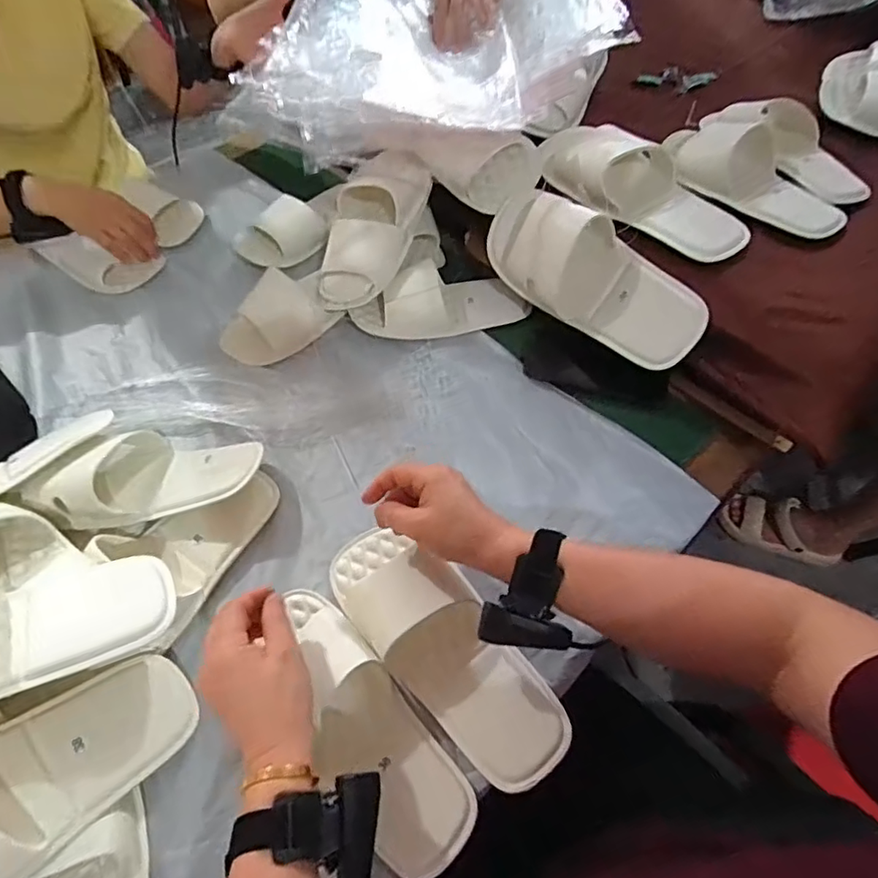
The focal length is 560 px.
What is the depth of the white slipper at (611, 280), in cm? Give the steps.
Edge pixels: (494, 218), (702, 336)
Actual span parallel to the image plane ≈ 27.5 cm
Span in the image = √((702 − 494)² + (336 − 218)²) = 239 px
Depth = focal length × actual span / span in the image = 560 × 27.5 / 239 = 64.4 cm
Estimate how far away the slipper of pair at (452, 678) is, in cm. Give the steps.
Edge pixels: (360, 537), (545, 778)
Actual span parallel to the image plane ≈ 26.5 cm
Span in the image = √((545 − 360)² + (778 − 537)²) = 304 px
Depth = focal length × actual span / span in the image = 560 × 26.5 / 304 = 48.8 cm
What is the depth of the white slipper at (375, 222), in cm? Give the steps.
Edge pixels: (391, 152), (355, 308)
Actual span parallel to the image plane ≈ 20.4 cm
Span in the image = √((391 − 355)² + (308 − 152)²) = 160 px
Depth = focal length × actual span / span in the image = 560 × 20.4 / 160 = 71.4 cm
